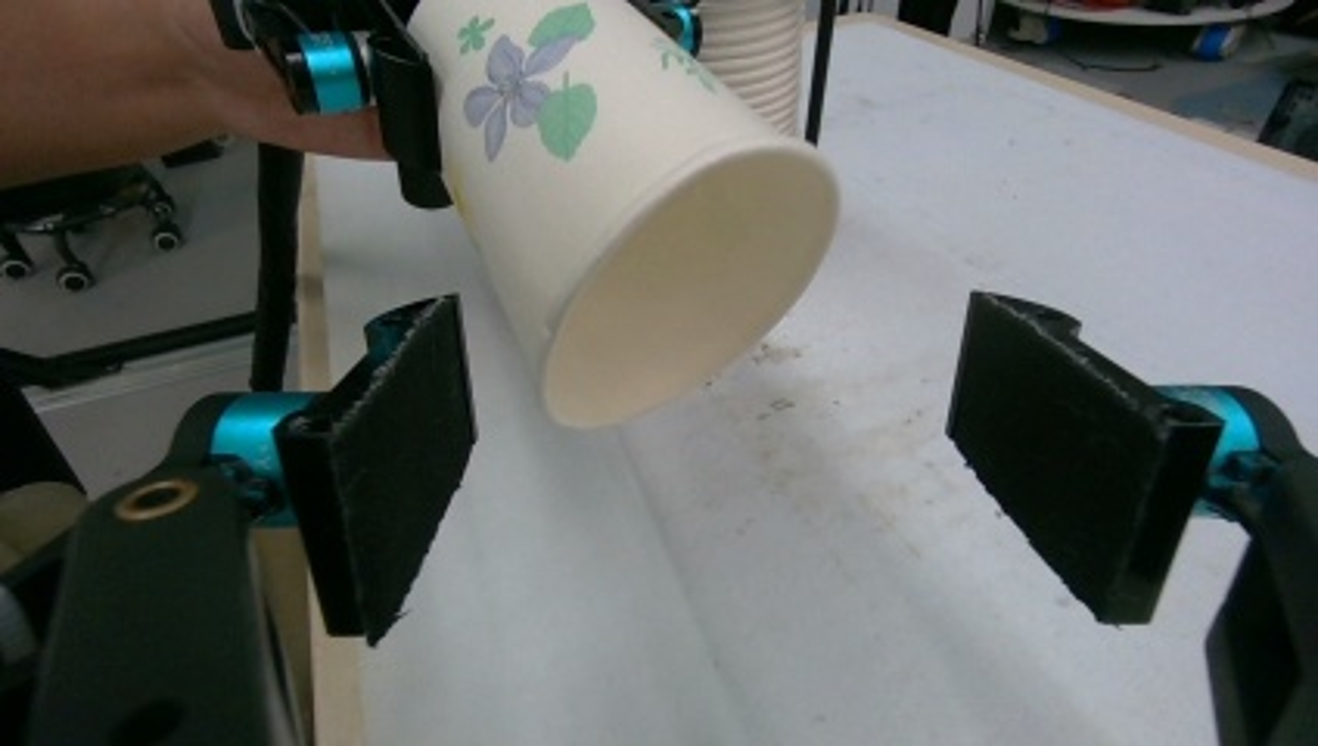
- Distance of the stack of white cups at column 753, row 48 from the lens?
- Estimated at 273 millimeters.
